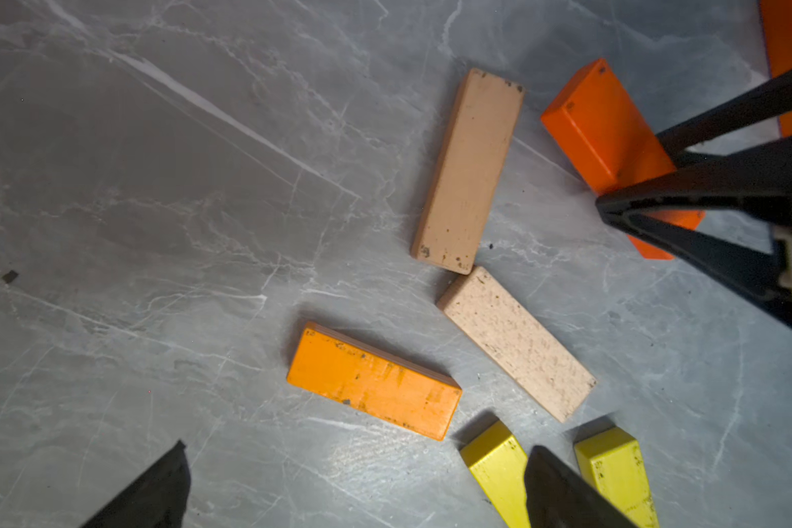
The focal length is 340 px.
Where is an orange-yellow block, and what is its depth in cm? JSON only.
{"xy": [338, 368], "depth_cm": 16.8}
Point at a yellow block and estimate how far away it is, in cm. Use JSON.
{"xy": [609, 454], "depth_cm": 18.1}
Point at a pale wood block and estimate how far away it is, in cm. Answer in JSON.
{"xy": [480, 307], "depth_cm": 17.0}
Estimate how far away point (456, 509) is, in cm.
19.4
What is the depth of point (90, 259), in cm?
17.0
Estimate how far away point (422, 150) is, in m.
0.18
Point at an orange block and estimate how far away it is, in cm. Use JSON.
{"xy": [591, 118], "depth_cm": 14.7}
